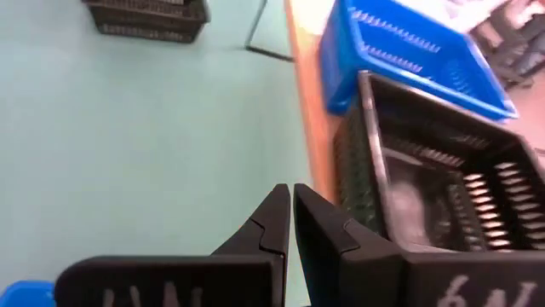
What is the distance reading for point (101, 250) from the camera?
24.3cm

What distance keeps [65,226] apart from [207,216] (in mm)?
125

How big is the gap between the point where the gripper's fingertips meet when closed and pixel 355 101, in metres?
0.094

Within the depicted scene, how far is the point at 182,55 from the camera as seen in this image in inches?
15.81

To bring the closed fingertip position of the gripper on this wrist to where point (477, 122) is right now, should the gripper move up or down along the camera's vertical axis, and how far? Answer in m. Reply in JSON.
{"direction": "up", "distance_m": 0.042}

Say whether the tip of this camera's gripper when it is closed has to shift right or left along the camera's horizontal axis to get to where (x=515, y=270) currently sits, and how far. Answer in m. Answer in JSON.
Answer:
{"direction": "right", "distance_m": 0.020}

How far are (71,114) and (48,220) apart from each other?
117 mm

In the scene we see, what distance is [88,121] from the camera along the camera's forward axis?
0.974 feet

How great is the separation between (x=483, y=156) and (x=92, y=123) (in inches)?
15.00

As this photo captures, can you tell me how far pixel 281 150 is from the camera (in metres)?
0.381

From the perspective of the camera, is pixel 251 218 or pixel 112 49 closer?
pixel 251 218

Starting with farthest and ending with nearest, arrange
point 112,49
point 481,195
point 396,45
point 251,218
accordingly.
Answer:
point 112,49 > point 396,45 > point 481,195 > point 251,218

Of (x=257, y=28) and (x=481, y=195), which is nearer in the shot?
(x=481, y=195)

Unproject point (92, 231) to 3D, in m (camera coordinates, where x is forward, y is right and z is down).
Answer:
(0.247, -0.164, 0.070)

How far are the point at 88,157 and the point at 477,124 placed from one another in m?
0.349

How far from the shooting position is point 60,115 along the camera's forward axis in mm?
289

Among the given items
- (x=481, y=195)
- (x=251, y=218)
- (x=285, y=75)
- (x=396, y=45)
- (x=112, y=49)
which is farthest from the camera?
(x=285, y=75)

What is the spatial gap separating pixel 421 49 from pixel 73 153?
37.2 cm

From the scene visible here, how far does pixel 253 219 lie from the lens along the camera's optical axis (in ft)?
0.244

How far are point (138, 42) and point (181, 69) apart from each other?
0.070 m

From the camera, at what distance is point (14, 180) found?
24.4 centimetres

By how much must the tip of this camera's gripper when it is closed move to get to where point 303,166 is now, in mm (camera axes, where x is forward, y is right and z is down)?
(272, 33, -2)

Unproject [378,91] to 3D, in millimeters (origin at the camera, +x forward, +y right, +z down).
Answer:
(180, 70, -41)

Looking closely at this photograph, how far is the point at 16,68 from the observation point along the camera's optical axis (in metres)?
0.296

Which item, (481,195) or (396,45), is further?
(396,45)

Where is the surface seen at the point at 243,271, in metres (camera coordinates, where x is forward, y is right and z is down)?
(0.033, -0.003, 0.014)

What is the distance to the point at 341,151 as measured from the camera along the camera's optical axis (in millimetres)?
189
